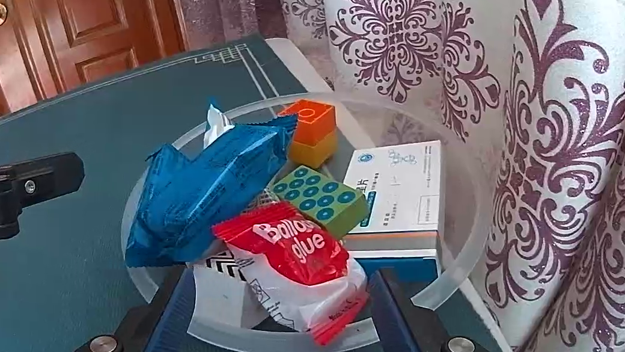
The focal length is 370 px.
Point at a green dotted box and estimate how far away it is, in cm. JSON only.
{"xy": [327, 200], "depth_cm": 19.8}
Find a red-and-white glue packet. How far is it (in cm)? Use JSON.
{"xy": [297, 268], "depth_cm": 14.5}
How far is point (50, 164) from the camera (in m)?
0.137
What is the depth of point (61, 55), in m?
0.923
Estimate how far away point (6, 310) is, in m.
0.200
